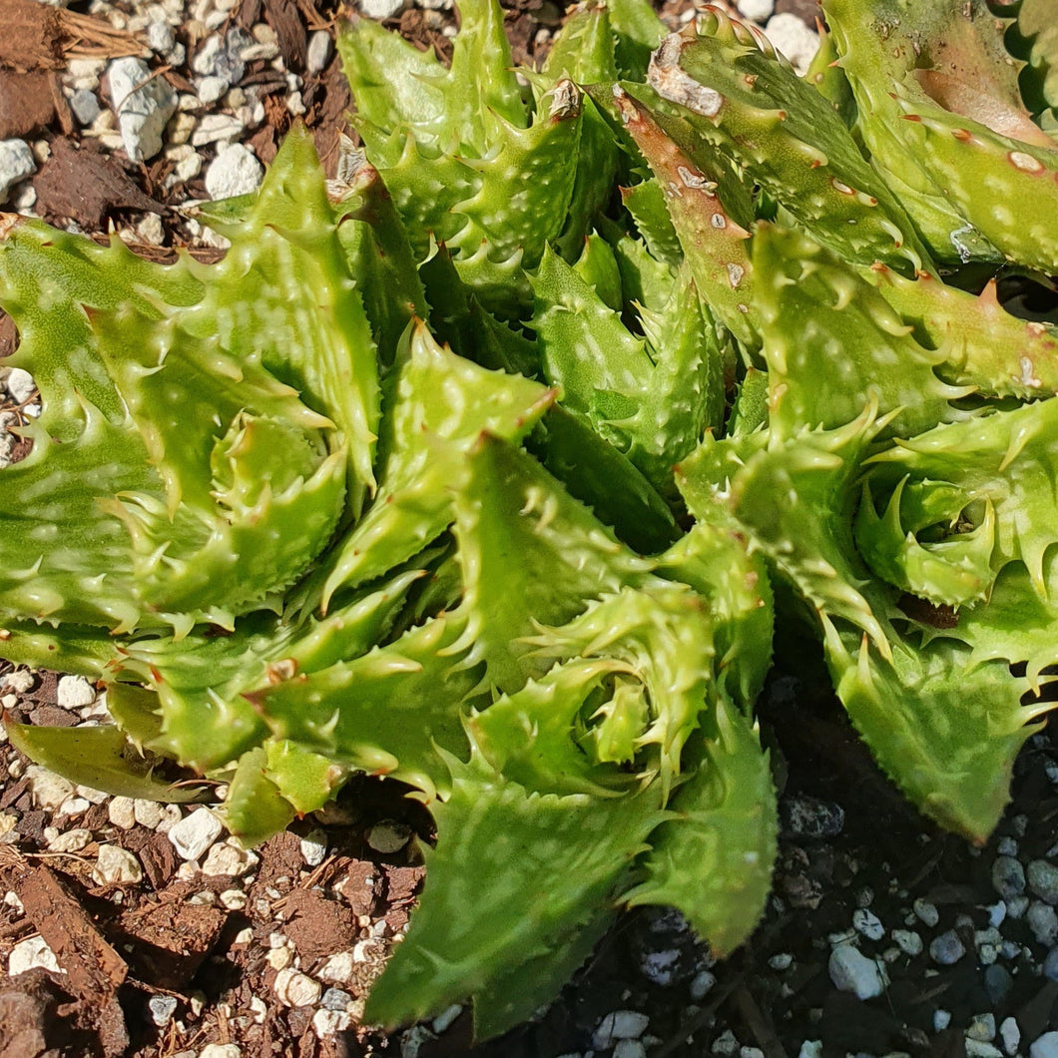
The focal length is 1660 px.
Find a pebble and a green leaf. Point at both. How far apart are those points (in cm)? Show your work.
Pebble: pixel (140, 106), depth ≈ 24.3 cm
Green leaf: pixel (509, 898), depth ≈ 16.1 cm
Offset across the image ≈ 11.2 cm
Depth offset = 24.3 − 16.1 = 8.2 cm
Distance = √(offset across the image² + depth offset²) = √(11.2² + 8.2²) = 13.9 cm
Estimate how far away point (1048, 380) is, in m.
0.17
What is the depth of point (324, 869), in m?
0.20
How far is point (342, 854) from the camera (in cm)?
19.6
